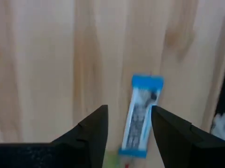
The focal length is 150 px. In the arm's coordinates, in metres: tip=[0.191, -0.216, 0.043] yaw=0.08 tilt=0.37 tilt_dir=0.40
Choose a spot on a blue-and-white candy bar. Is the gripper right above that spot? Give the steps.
Blue-and-white candy bar: at (141, 117)
Where the gripper would land: (110, 94)
Error right in the picture ~ 0.031 m
Error up in the picture ~ -0.028 m
Picture right, in the arm's axes = (cos(yaw), sin(yaw)) = (cos(0.08), sin(0.08)) = (0.997, 0.080)
Picture up, in the arm's axes = (-sin(yaw), cos(yaw)) = (-0.080, 0.997)
Move = error right * picture right + error up * picture up = 0.031 * (0.997, 0.080) + (-0.028) * (-0.080, 0.997) = (0.033, -0.025) m
Target = tip + move = (0.191, -0.216) + (0.033, -0.025) = (0.224, -0.241) m
Length of the move = sqrt(0.033**2 + (-0.025)**2) = 0.041 m
Lined up (within 0.02 m)? 0.041 >= 0.02, so no
